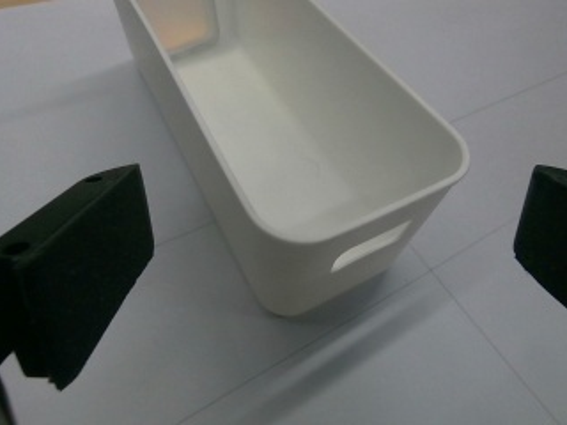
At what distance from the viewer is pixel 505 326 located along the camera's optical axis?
210mm

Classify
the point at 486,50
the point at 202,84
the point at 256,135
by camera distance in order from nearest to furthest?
the point at 256,135 < the point at 202,84 < the point at 486,50

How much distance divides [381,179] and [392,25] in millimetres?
243

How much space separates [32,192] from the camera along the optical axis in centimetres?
25.1

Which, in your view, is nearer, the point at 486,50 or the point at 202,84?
the point at 202,84

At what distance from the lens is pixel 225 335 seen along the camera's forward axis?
0.20m

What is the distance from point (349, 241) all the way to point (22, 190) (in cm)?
21.9

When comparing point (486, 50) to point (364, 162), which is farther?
point (486, 50)

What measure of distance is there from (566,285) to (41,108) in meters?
0.33

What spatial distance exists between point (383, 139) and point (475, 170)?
0.11 metres

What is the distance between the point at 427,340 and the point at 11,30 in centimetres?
41.2

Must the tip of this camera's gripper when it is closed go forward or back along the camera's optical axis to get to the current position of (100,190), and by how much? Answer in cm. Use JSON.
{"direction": "back", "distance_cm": 2.9}

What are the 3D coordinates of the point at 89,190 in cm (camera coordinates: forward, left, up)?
(7.9, 3.8, 0.4)

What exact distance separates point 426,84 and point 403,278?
7.66 inches

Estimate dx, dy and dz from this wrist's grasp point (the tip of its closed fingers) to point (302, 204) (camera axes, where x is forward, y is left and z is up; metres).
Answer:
(0.144, -0.001, 0.001)

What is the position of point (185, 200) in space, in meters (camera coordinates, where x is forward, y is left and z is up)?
(0.251, 0.063, 0.007)

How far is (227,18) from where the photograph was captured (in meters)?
0.33

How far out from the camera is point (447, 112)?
0.31m

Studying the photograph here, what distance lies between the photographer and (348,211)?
24.8 centimetres

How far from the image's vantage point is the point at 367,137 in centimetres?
21.9

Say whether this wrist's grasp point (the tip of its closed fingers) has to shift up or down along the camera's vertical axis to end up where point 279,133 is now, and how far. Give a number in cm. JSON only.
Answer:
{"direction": "up", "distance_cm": 5.4}

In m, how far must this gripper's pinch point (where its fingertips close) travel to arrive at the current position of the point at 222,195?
0.07

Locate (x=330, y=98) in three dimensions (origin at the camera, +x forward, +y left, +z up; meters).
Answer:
(0.239, -0.030, 0.072)

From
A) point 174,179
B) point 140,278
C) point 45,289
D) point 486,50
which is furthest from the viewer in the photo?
point 486,50

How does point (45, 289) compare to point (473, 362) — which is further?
point (473, 362)

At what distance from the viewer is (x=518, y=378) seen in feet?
0.64

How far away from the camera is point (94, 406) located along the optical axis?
18.5 cm
